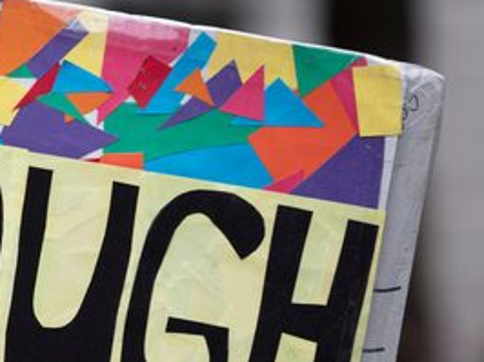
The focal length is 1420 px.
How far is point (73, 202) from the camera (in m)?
1.07
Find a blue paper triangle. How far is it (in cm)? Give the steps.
Position in the image: (215, 166)
Endpoints: (146, 162), (268, 171)
Size in the image = √((268 - 146)² + (171 - 162)²) = 122 px
Actual size ≈ 9.3 cm
Distance from the camera = focal length × actual size / size in the image = 1420 × 9.3 / 122 = 108.2 cm
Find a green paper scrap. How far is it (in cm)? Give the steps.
Position in the image: (170, 137)
Endpoints: (106, 131), (250, 131)
Size in the image = 250 - 106 = 144 px
Actual size ≈ 10.9 cm
Distance from the camera = focal length × actual size / size in the image = 1420 × 10.9 / 144 = 107.5 cm
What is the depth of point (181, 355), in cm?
108.2
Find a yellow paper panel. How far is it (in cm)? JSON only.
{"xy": [57, 282], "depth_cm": 107.6}
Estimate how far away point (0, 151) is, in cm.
106.9
